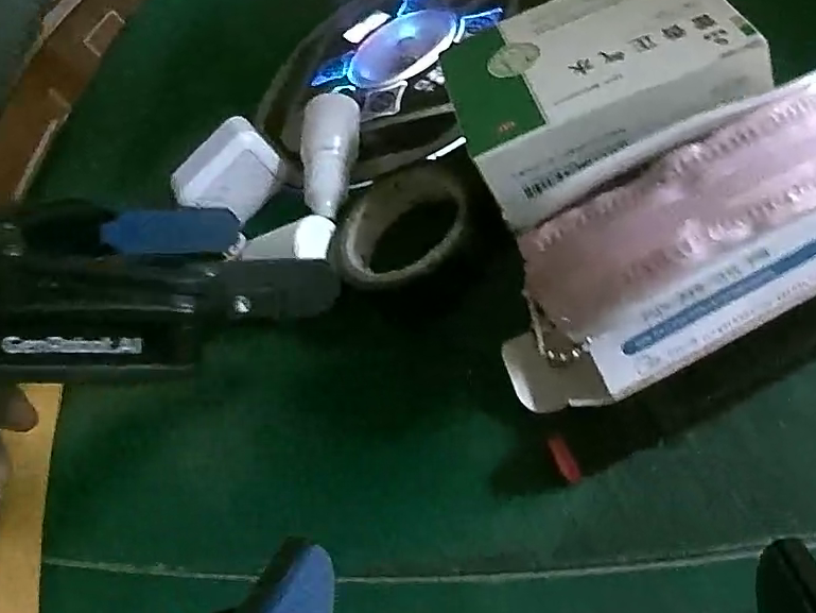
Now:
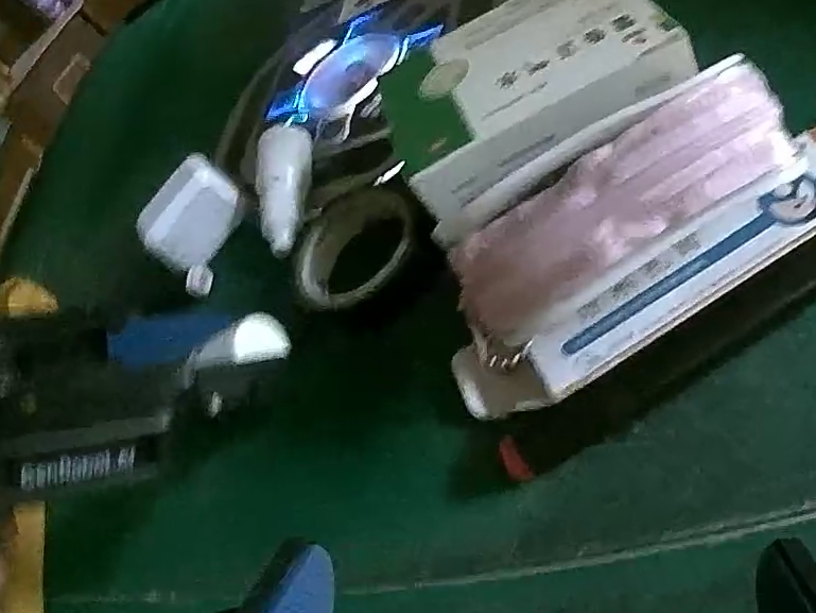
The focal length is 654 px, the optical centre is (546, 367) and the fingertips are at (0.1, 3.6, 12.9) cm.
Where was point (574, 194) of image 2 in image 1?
[662, 189]
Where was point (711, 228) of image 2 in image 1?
[783, 240]
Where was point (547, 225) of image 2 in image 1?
[628, 219]
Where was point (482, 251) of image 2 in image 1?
[554, 239]
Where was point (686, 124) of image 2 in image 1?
[778, 132]
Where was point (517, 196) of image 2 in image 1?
[594, 187]
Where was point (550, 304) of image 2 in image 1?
[620, 300]
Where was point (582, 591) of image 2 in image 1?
[619, 599]
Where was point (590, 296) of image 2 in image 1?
[662, 297]
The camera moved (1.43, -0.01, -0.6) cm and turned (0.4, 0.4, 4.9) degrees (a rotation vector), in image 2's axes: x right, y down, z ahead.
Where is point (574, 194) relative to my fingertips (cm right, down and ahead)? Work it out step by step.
Match in image 1: (662, 189)
Lens distortion: small
With the camera's turn undone = (662, 189) rotated by (-0.4, -0.4, -4.9) degrees = (642, 185)
Parallax in x = 642 - 574 = 68 px
Pixels from centre = 642 - 546 = 96 px
Depth = (focal length * move right - pixels from centre * move ahead) / parallax = (654 * 1.43 - 96 * (-0.6)) / 68 = (935.22 - (-57.6)) / 68 = 992.82 / 68 = 14.6 cm
Right of the camera ~ 0.7 cm
Down from the camera ~ -4.0 cm
From the fingertips = (right, down, depth) - fingertips = (0.7, -4.0, 14.6) - (0.1, 3.6, 12.9) = (0.6, -7.6, 1.7) cm
Between the fingers? no
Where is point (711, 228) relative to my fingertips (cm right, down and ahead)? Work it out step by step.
Match in image 1: (783, 240)
Lens distortion: too large to triangulate
Depth by eye ~ 18.1 cm
Right of the camera ~ 4.8 cm
Down from the camera ~ -4.0 cm
From the fingertips = (right, down, depth) - fingertips = (4.8, -4.0, 18.1) - (0.1, 3.6, 12.9) = (4.7, -7.6, 5.2) cm
Between the fingers? no
